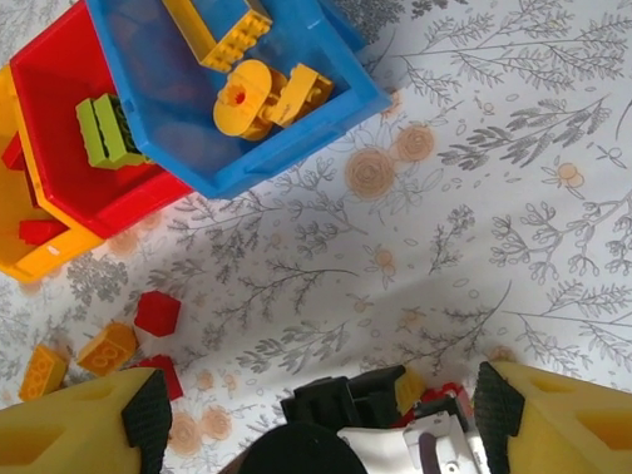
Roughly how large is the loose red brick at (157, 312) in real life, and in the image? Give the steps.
Physical span: about 3.9 cm
Edges: (152, 336), (162, 293)
Span in pixels = sqrt((162 - 152)^2 + (336 - 293)^2) = 44 px
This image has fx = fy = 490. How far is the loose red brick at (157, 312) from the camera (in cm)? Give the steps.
Depth = focal length * physical span / span in pixels = 490 * 3.9 / 44 = 43.4 cm
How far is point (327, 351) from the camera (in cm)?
38.6
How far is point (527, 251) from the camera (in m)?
0.327
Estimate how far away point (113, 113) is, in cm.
44.6
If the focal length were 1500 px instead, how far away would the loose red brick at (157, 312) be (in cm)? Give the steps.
Depth = focal length * physical span / span in pixels = 1500 * 3.9 / 44 = 133.0 cm
